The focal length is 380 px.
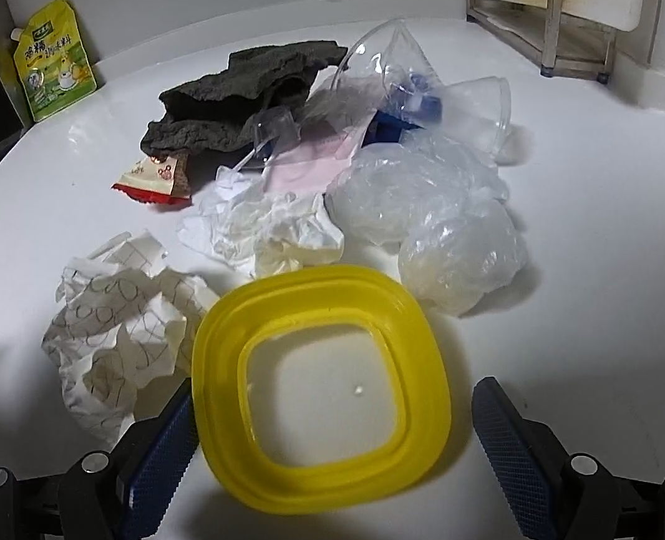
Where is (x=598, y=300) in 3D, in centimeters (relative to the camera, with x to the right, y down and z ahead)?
(11.2, 1.1, 13.3)

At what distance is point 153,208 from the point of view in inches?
8.27

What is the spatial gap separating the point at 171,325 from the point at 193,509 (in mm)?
62

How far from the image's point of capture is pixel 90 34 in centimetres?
40.2

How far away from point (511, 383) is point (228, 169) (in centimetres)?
17.1

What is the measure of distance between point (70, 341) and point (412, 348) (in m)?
0.115

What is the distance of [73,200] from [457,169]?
264 millimetres

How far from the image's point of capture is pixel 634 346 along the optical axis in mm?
117

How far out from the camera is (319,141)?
0.188 meters

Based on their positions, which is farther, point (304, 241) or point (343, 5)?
point (343, 5)

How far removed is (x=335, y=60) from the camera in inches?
7.04

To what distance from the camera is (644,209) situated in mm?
164

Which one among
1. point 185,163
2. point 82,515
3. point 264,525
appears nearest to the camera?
point 82,515

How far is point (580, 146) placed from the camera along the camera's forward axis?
20.5cm

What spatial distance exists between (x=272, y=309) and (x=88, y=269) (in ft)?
0.217

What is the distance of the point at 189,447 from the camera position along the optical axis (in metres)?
0.097

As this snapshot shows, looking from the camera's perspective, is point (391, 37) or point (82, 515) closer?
point (82, 515)

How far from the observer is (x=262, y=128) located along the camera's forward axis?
181mm

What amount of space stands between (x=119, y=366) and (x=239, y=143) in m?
0.129

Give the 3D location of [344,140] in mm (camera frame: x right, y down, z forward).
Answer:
(6, -63, 181)

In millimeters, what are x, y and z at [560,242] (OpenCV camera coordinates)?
(105, -14, 155)

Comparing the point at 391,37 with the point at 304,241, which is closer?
the point at 304,241

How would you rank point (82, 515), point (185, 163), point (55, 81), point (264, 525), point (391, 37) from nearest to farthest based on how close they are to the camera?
1. point (82, 515)
2. point (264, 525)
3. point (391, 37)
4. point (185, 163)
5. point (55, 81)
